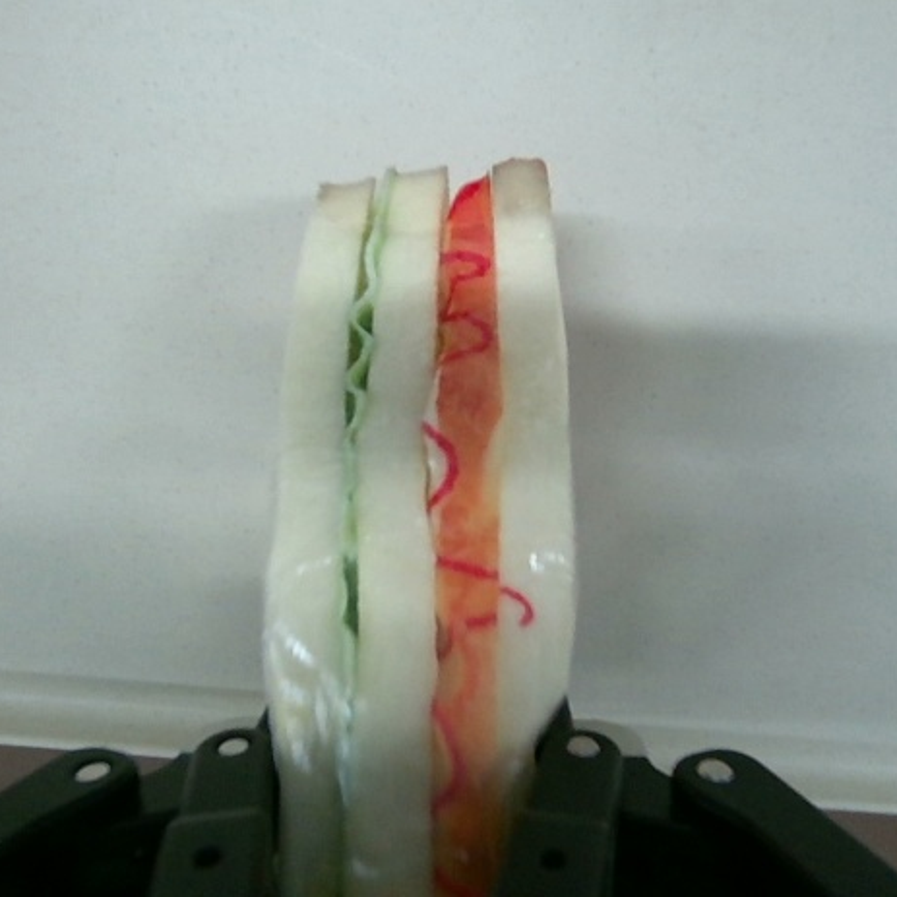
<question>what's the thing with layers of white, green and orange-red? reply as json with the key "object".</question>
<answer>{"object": "sandwich"}</answer>
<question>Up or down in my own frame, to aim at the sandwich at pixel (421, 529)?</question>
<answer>Up.</answer>
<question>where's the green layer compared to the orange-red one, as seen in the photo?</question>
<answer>to the left of it</answer>
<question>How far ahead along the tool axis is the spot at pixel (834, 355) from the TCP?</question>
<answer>~5.2cm.</answer>
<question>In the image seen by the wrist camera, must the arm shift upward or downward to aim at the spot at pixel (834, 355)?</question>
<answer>Up.</answer>
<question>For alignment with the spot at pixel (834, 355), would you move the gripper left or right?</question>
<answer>Right.</answer>
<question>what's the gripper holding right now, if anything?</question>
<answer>it's holding a wrapped sandwich between its black jaws.</answer>
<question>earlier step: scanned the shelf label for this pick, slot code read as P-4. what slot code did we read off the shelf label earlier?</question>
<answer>P-4</answer>
